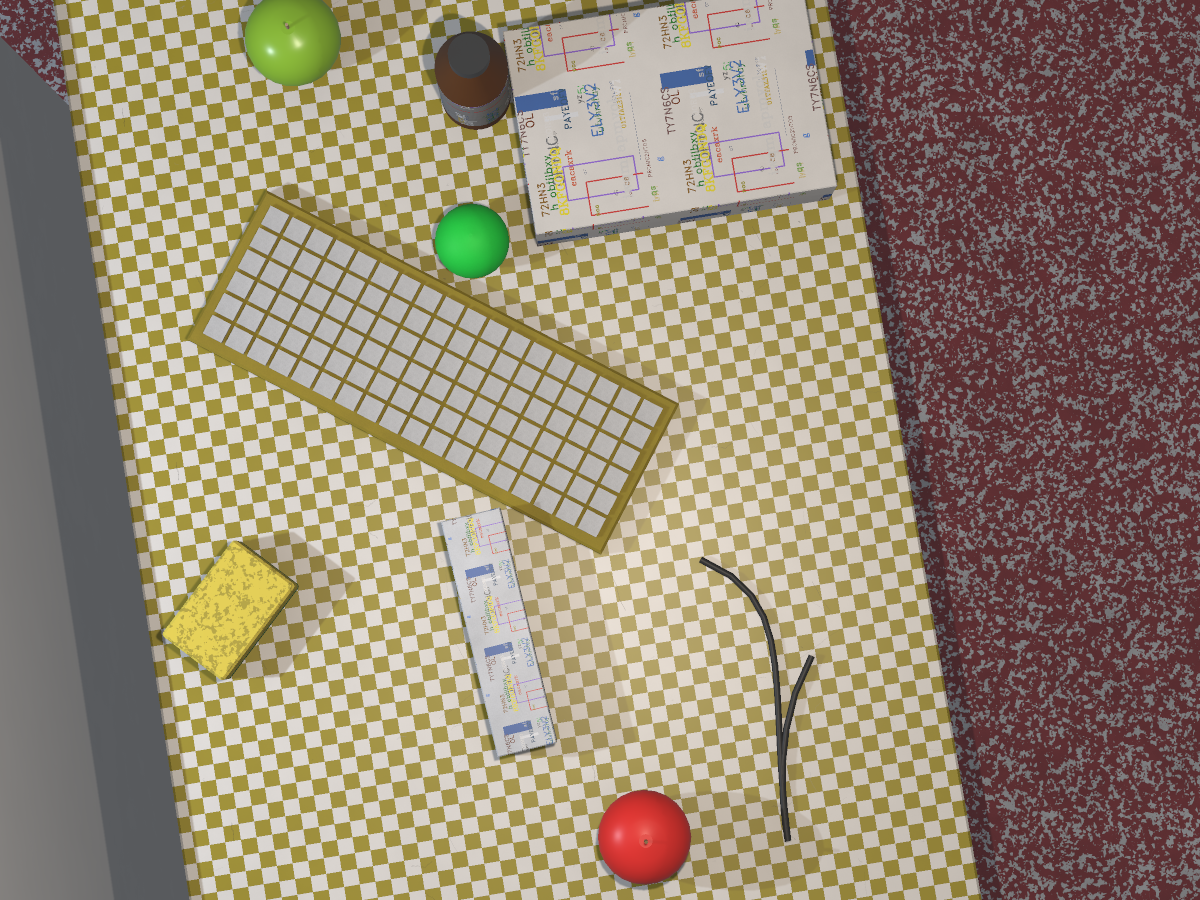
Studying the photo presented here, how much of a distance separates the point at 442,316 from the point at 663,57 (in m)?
0.258

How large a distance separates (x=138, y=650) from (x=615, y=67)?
104.9 cm

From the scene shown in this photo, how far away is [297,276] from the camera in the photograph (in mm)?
1889

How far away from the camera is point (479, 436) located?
74.11 inches

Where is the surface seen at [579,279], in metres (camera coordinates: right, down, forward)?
(-0.016, -0.132, 1.908)

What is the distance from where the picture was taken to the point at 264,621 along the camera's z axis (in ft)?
6.085

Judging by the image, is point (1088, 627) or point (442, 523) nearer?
point (442, 523)

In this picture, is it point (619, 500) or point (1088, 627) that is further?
point (1088, 627)

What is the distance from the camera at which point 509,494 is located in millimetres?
1883

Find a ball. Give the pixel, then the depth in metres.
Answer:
[472, 241], 1.853 metres

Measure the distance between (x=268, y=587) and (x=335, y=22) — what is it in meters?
0.432

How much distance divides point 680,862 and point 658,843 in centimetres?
2.9

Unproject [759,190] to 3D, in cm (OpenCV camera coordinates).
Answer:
(12.0, -19.5, 185.2)

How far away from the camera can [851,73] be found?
282.9cm

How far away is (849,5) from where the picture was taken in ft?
9.297

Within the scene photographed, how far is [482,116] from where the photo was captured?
186.8 cm

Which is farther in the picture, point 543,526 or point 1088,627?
point 1088,627

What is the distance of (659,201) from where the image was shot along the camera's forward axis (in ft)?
6.073
